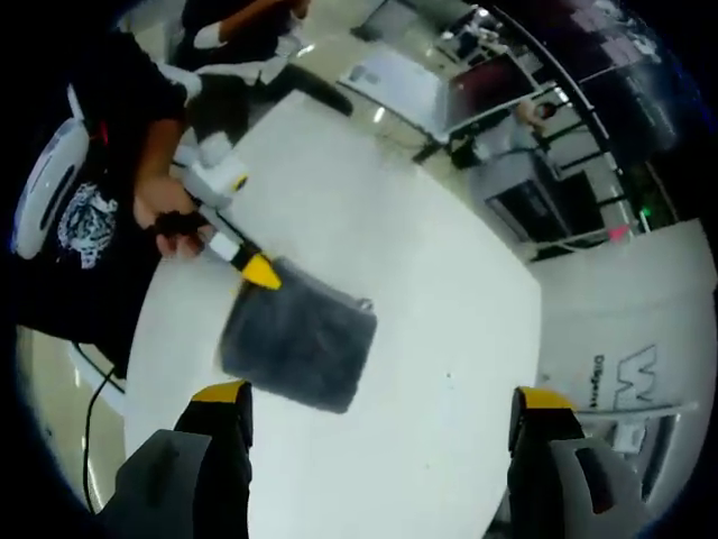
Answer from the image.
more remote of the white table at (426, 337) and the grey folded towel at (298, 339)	white table
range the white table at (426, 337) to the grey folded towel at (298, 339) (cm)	27
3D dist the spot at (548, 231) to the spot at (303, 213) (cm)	262
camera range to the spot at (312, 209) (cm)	39
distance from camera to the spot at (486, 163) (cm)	205
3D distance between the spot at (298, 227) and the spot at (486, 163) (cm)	238
